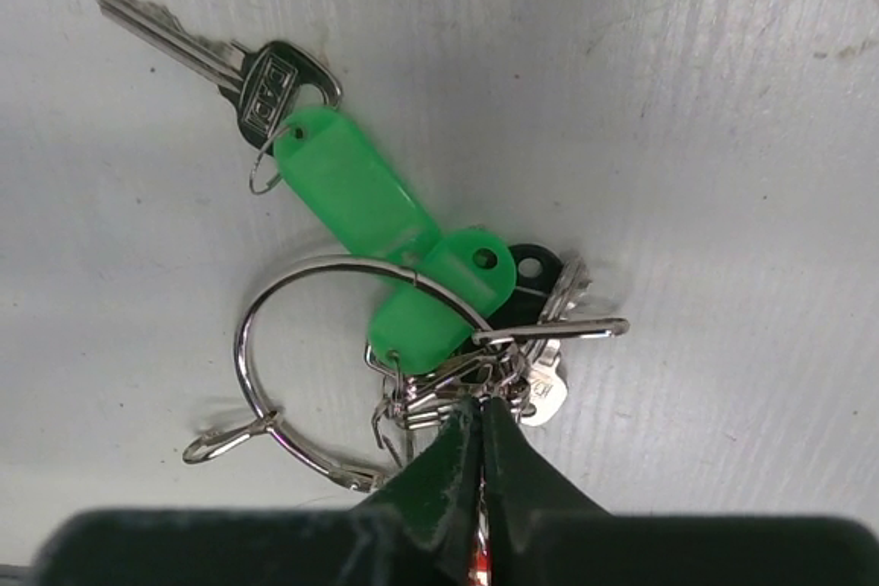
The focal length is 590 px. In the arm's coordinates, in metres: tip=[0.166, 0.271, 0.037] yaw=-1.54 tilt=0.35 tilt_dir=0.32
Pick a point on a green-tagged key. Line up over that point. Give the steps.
Green-tagged key: pixel (326, 156)
Spot straight below the gripper: (488, 383)
Error right in the picture ≈ -0.037 m
Error up in the picture ≈ 0.059 m
Picture right, in the arm's axes = (cos(yaw), sin(yaw)) = (cos(-1.54), sin(-1.54)) = (0.031, -1.000)
Picture up, in the arm's axes = (-sin(yaw), cos(yaw)) = (1.000, 0.031)
Move = error right × picture right + error up × picture up = -0.037 × (0.031, -1.000) + 0.059 × (1.000, 0.031) = (0.058, 0.039) m
Target = tip + move = (0.166, 0.271) + (0.058, 0.039) = (0.224, 0.310) m
Length of the move = √(0.058² + 0.039²) = 0.070 m
Lined up already (within 0.02 m)? 0.070 ≥ 0.02, so no
